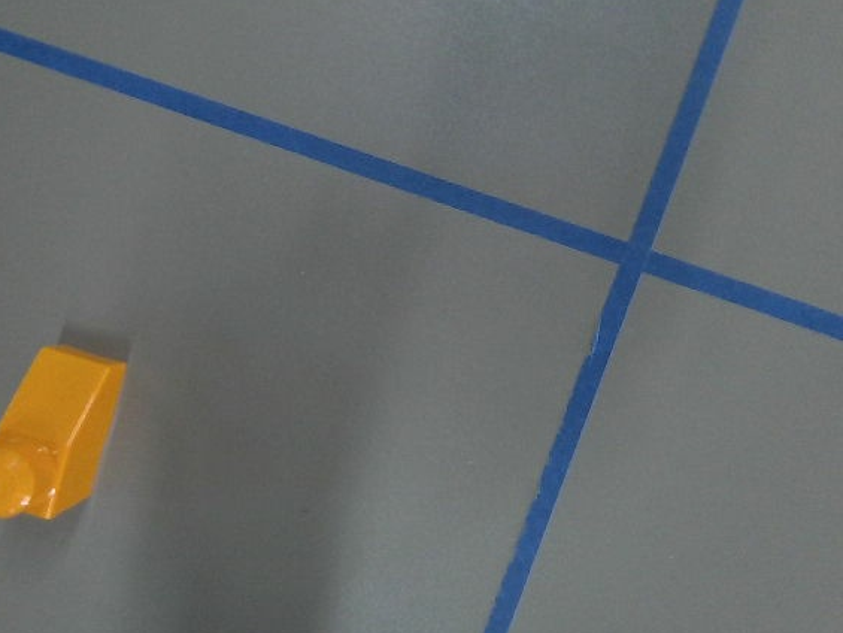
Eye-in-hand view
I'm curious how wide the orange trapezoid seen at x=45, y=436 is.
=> Approx. 0.044 m
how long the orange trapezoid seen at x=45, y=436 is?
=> Approx. 0.068 m
